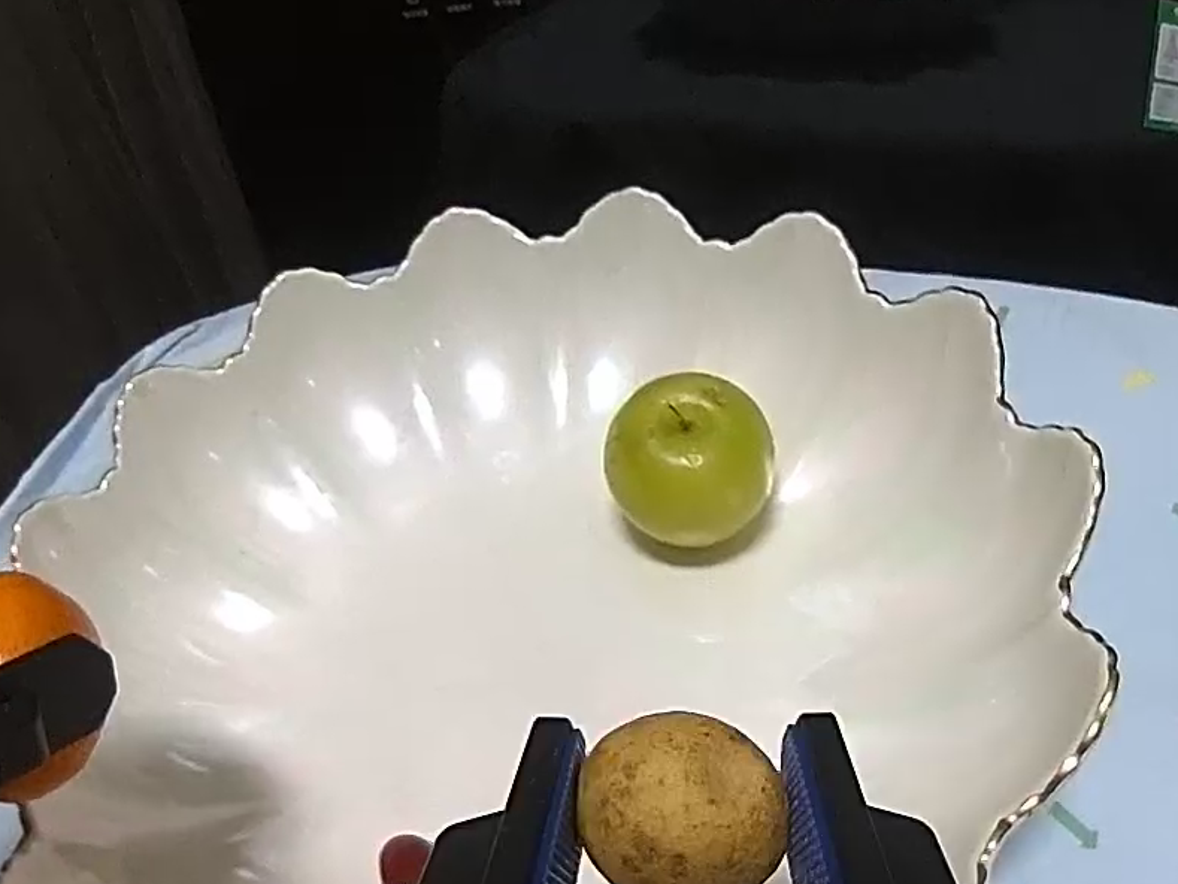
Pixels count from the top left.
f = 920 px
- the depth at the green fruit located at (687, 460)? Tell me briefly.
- Depth: 24.2 centimetres.
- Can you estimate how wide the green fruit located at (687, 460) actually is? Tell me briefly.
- 4.6 centimetres or so.
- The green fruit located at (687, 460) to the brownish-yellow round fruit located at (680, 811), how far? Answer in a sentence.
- It's about 14.7 centimetres.
